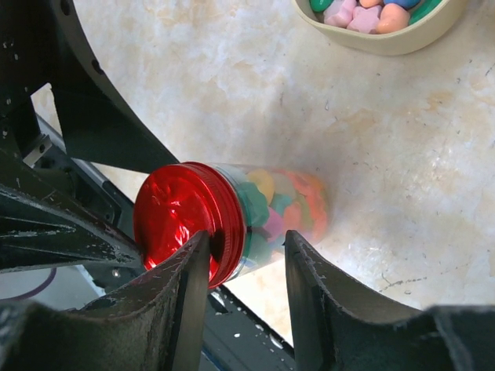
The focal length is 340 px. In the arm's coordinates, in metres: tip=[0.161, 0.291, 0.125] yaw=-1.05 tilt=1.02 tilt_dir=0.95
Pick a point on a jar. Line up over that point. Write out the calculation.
Jar: pixel (246, 203)
Going straight down, the gripper lands at: (341, 222)
Error right in the picture ≈ -0.010 m
Error up in the picture ≈ 0.014 m
Picture right, in the arm's axes = (cos(yaw), sin(yaw)) = (cos(-1.05), sin(-1.05)) = (0.498, -0.867)
Picture up, in the arm's axes = (-sin(yaw), cos(yaw)) = (0.867, 0.498)
Move = error right × picture right + error up × picture up = -0.010 × (0.498, -0.867) + 0.014 × (0.867, 0.498) = (0.007, 0.016) m
Goal = tip + move = (0.161, 0.291) + (0.007, 0.016) = (0.168, 0.307) m
Distance to move = √(0.007² + 0.016²) = 0.017 m
Lined up already (within 0.02 m)? 0.017 < 0.02, so yes
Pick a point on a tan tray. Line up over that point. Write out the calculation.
Tan tray: pixel (405, 41)
Going straight down, the gripper lands at: (341, 222)
Error right in the picture ≈ 0.051 m
Error up in the picture ≈ 0.105 m
Picture right, in the arm's axes = (cos(yaw), sin(yaw)) = (cos(-1.05), sin(-1.05)) = (0.498, -0.867)
Picture up, in the arm's axes = (-sin(yaw), cos(yaw)) = (0.867, 0.498)
Move = error right × picture right + error up × picture up = 0.051 × (0.498, -0.867) + 0.105 × (0.867, 0.498) = (0.116, 0.008) m
Goal = tip + move = (0.161, 0.291) + (0.116, 0.008) = (0.277, 0.299) m
Distance to move = √(0.116² + 0.008²) = 0.116 m
Lined up already (within 0.02 m)? 0.116 ≥ 0.02, so no
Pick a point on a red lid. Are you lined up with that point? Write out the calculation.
Red lid: pixel (187, 203)
Going straight down, the gripper lands at: (341, 222)
Error right in the picture ≈ -0.027 m
Error up in the picture ≈ 0.015 m
Picture right, in the arm's axes = (cos(yaw), sin(yaw)) = (cos(-1.05), sin(-1.05)) = (0.498, -0.867)
Picture up, in the arm's axes = (-sin(yaw), cos(yaw)) = (0.867, 0.498)
Move = error right × picture right + error up × picture up = -0.027 × (0.498, -0.867) + 0.015 × (0.867, 0.498) = (0.000, 0.031) m
Goal = tip + move = (0.161, 0.291) + (0.000, 0.031) = (0.161, 0.322) m
Distance to move = √(0.000² + 0.031²) = 0.031 m
Lined up (within 0.02 m)? 0.031 ≥ 0.02, so no
